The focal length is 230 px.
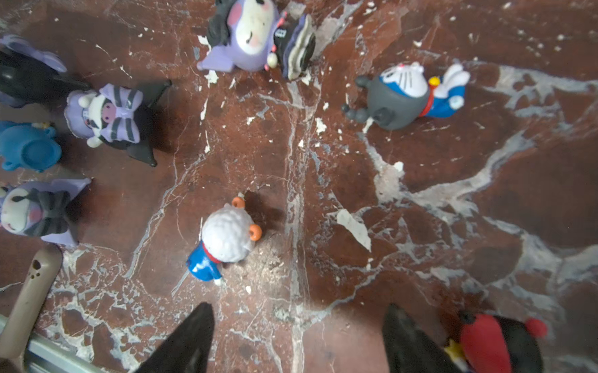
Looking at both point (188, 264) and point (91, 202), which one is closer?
point (188, 264)

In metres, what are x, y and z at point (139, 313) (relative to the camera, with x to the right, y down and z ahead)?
(-0.117, 0.088, 0.166)

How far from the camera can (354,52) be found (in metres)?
0.136

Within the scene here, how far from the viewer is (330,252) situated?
14.0 cm

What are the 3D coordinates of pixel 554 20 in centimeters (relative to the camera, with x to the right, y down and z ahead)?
(13.1, -8.0, 11.8)

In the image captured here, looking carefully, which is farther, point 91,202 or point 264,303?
point 91,202

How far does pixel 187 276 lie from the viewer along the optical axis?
0.158 meters

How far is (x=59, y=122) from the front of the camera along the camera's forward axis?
0.180 meters

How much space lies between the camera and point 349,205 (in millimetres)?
138

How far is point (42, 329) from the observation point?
0.184m

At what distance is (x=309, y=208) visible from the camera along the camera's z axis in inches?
5.60

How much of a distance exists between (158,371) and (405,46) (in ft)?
0.566

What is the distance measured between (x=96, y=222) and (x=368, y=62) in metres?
0.223

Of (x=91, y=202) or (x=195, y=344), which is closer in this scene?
(x=195, y=344)

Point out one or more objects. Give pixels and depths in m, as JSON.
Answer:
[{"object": "grey-headed toy", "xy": [407, 92], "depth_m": 0.105}, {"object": "white-headed toy", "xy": [225, 238], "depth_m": 0.125}]

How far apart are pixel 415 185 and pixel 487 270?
0.183 ft

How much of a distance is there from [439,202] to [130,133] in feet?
0.598

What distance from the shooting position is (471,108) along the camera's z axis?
125 millimetres
